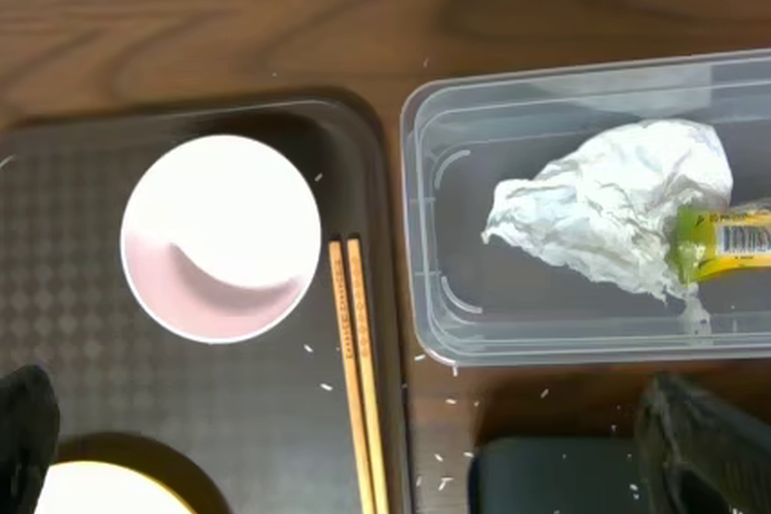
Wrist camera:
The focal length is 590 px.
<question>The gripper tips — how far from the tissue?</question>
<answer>The distance separating the tissue from the fingertips is 0.286 meters.</answer>
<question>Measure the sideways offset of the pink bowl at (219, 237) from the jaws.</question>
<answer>Compared with the fingertips, the pink bowl sits off to the side by 0.078 meters left.</answer>
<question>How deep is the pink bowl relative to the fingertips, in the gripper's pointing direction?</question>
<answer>Projected onto the approach axis, the distance from the fingertips to the pink bowl comes to 0.265 meters.</answer>
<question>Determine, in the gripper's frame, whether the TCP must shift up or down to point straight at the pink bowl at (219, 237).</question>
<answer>To aim directly at the pink bowl at (219, 237), the end effector must shift, in its own frame, down.</answer>
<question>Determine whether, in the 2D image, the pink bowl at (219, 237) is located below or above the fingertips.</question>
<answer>The pink bowl at (219, 237) appears above the fingertips in the 2D image.</answer>
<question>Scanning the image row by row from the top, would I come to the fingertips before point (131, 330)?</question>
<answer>No.</answer>
